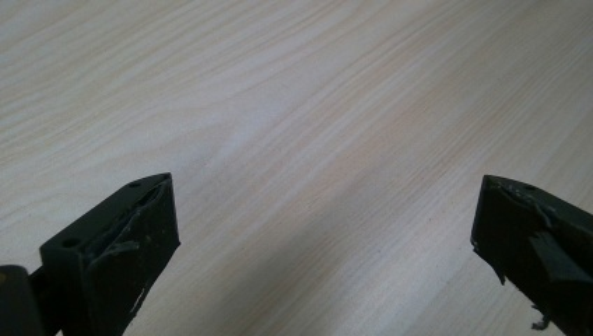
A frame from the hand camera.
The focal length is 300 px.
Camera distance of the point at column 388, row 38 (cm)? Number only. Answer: 20.0
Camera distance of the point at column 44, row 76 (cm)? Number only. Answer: 15.8
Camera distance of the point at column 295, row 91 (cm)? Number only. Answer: 17.6
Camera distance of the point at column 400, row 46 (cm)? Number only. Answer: 19.9
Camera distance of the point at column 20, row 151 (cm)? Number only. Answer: 14.4
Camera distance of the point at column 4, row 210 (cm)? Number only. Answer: 13.5
